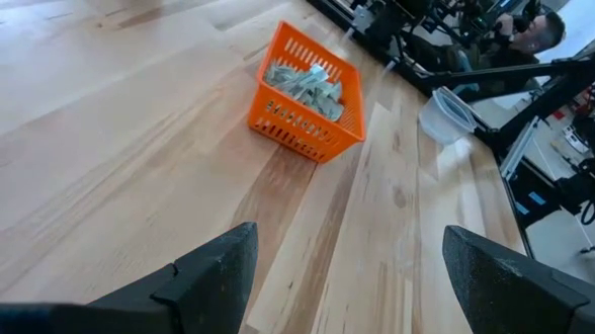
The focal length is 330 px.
Determine if the end effector, advanced 11 centimeters along its pointing direction, would still be short of the small orange perforated plastic bin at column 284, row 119.
Options: No | Yes
Yes

How far should the hand move laterally to line up with the small orange perforated plastic bin?
Options: 5 centimeters left | 5 centimeters right
5 centimeters left

